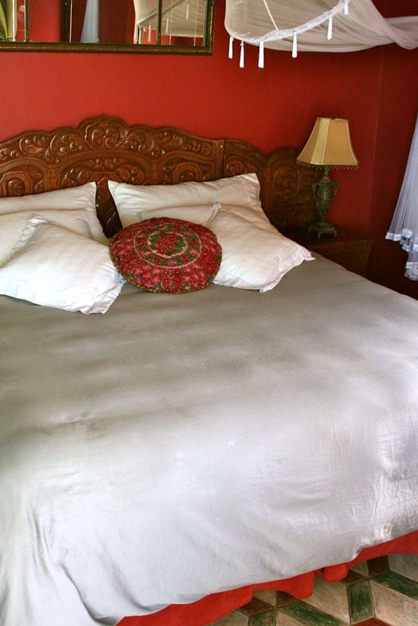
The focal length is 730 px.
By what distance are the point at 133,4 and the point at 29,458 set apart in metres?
2.55

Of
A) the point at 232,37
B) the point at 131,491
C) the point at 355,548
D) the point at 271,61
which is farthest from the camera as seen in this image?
the point at 271,61

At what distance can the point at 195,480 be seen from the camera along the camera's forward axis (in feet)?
6.67

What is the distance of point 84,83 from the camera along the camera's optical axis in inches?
144

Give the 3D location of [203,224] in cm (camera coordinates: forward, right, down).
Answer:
(359, -3, -44)

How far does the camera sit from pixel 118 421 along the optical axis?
2112 mm

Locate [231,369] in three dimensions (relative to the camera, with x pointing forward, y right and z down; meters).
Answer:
(2.45, 0.08, 0.19)

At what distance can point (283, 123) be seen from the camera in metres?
4.22

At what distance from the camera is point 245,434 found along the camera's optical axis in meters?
2.15

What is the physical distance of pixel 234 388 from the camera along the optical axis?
2.33 m

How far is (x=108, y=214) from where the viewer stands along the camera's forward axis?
3831 mm

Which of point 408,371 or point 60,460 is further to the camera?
point 408,371

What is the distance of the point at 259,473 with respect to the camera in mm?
2121

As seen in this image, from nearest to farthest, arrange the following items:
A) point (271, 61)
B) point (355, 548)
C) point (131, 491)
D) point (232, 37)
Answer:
point (131, 491) → point (355, 548) → point (232, 37) → point (271, 61)

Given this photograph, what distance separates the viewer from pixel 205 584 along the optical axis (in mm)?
2111

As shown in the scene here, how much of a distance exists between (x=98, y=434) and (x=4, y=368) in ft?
1.73

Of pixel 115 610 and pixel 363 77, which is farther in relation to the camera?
pixel 363 77

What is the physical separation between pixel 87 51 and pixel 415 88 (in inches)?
72.3

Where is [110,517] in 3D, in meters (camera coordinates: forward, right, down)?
(1.92, -0.26, 0.54)

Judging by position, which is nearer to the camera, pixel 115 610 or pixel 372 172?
pixel 115 610

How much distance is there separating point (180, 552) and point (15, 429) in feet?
1.92

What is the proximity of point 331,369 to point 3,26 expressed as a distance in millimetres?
2234

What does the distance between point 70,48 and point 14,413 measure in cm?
211
